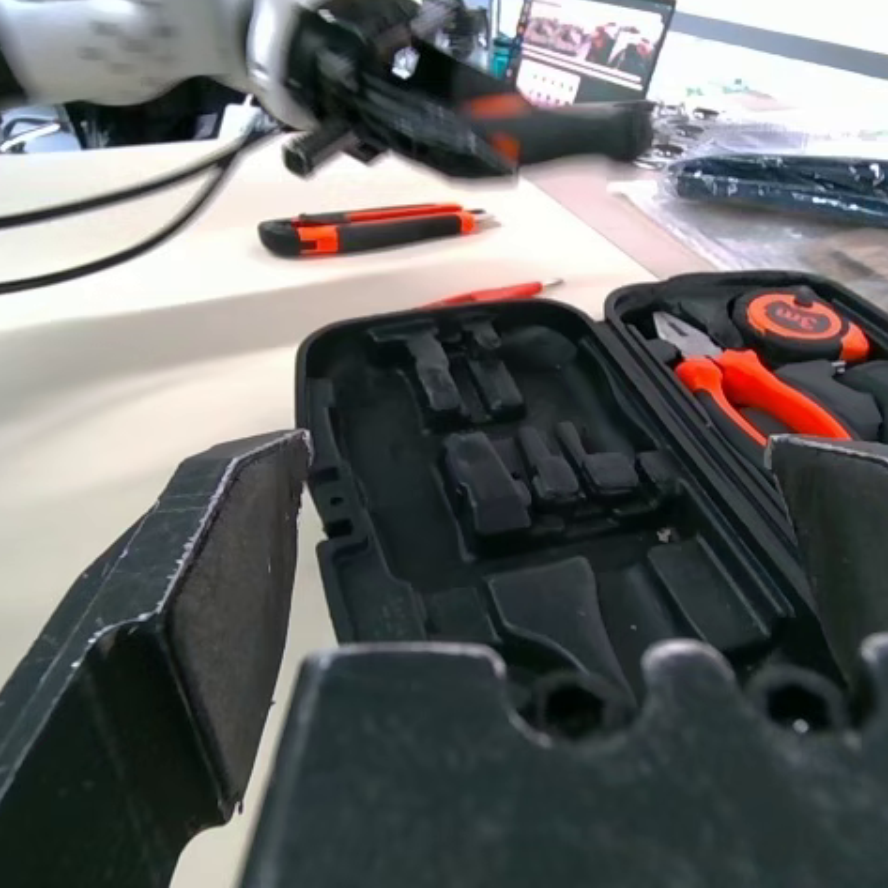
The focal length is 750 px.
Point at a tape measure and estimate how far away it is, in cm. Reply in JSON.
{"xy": [791, 325], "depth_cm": 36.2}
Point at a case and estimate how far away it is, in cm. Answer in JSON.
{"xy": [528, 492], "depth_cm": 27.2}
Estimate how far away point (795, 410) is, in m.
0.30
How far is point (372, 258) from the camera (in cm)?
47.6
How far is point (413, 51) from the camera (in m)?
0.28
